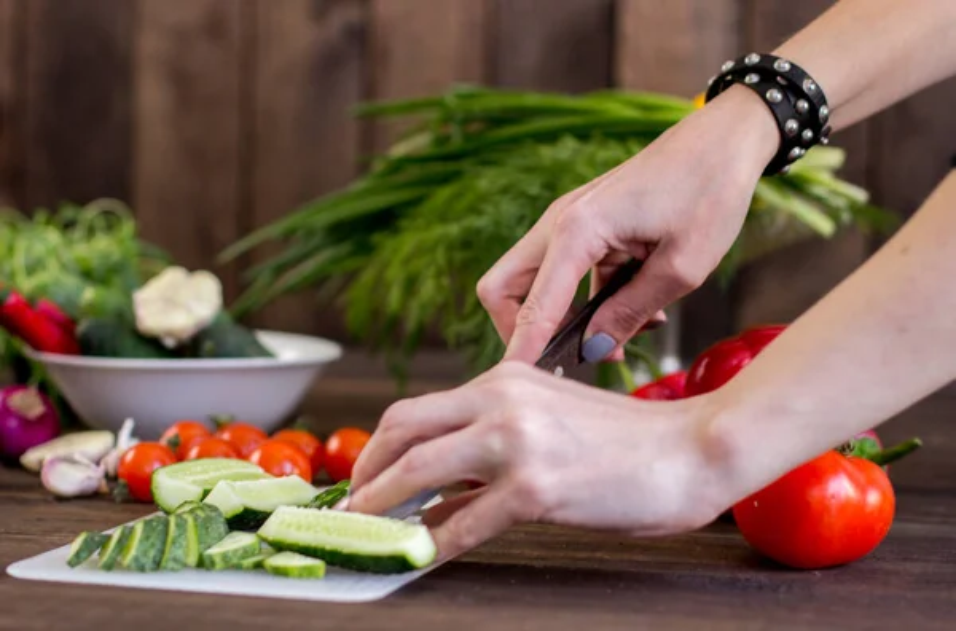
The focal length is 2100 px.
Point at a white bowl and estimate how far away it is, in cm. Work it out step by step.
Position in the image: (190, 386)
Endpoints: (62, 392), (340, 354)
Span in the image = sqrt((340 - 62)^2 + (392 - 354)^2) = 281 px
Physical span: about 19.5 cm
Distance = focal length * physical span / span in the image = 2100 * 19.5 / 281 = 145.7 cm
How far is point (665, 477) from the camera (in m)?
0.97
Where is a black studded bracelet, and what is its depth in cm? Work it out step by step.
Position in the image: (781, 102)
Endpoints: (740, 58), (821, 144)
Span in the image = sqrt((821 - 740)^2 + (144 - 58)^2) = 118 px
Physical span: about 6.5 cm
Distance = focal length * physical span / span in the image = 2100 * 6.5 / 118 = 115.7 cm
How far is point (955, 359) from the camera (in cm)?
95.8
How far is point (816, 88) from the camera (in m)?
1.16
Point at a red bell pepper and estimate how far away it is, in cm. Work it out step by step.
Position in the image: (727, 359)
Endpoints: (684, 389), (786, 325)
Span in the image = sqrt((786 - 684)^2 + (389 - 325)^2) = 120 px
Physical span: about 7.2 cm
Distance = focal length * physical span / span in the image = 2100 * 7.2 / 120 = 126.0 cm
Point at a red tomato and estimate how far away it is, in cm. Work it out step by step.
Position in the image: (819, 513)
Endpoints: (741, 533), (893, 494)
Span in the image = sqrt((893 - 741)^2 + (533 - 494)^2) = 157 px
Physical span: about 8.2 cm
Distance = focal length * physical span / span in the image = 2100 * 8.2 / 157 = 109.7 cm
